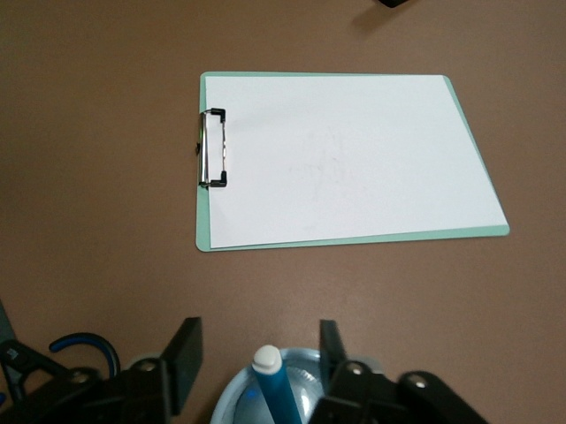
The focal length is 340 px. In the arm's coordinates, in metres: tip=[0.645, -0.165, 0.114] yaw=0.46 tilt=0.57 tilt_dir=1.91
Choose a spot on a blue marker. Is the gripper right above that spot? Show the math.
Blue marker: pixel (268, 366)
Spot straight below the gripper: (262, 337)
Gap right in the image ≈ 0.003 m
Gap up in the image ≈ -0.013 m
Image right, in the arm's axes = (cos(yaw), sin(yaw)) = (cos(0.46), sin(0.46)) = (0.896, 0.444)
Image up, in the arm's axes = (-sin(yaw), cos(yaw)) = (-0.444, 0.896)
Move = gap right × image right + gap up × image up = 0.003 × (0.896, 0.444) + (-0.013) × (-0.444, 0.896) = (0.008, -0.010) m
Target = tip + move = (0.645, -0.165) + (0.008, -0.010) = (0.653, -0.175) m
Distance to move = √(0.008² + (-0.010)²) = 0.013 m
Lined up (within 0.02 m)? 0.013 < 0.02, so yes
